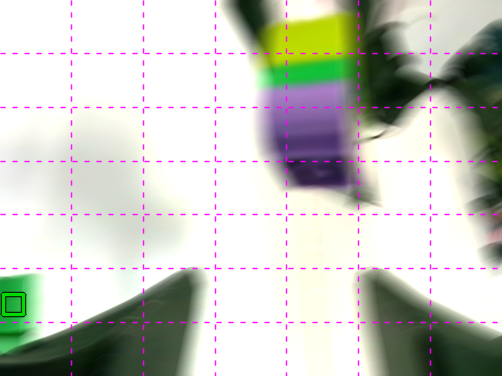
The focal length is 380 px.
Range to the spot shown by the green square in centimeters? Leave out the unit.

21.2

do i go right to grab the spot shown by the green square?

No.

